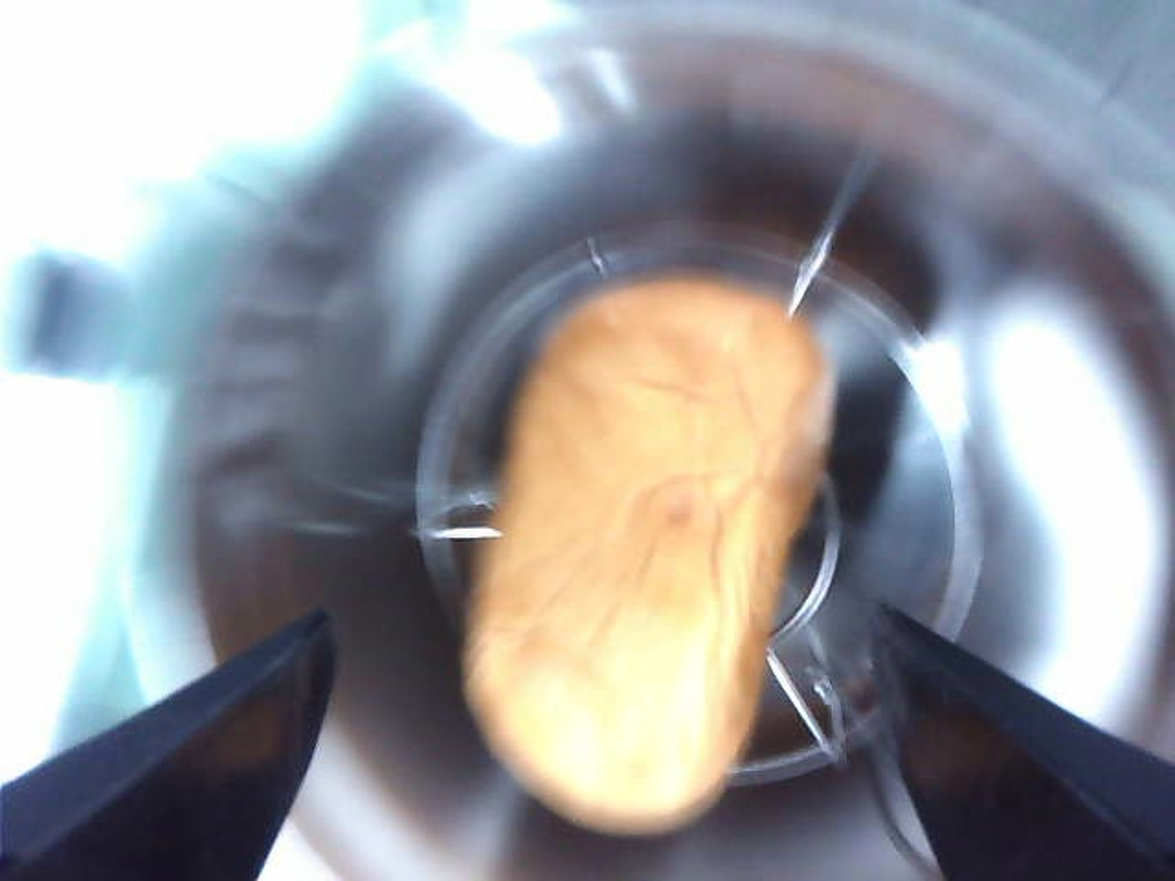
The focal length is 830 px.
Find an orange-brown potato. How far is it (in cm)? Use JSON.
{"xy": [643, 569], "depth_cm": 13.9}
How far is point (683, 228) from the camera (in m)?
0.20
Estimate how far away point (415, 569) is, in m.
0.20
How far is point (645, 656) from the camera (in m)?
0.14
